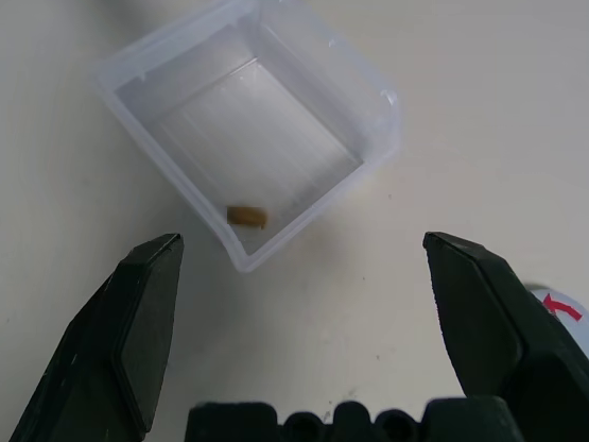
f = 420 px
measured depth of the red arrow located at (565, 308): 217 mm
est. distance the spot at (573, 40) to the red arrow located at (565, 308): 193 mm
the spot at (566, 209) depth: 244 mm
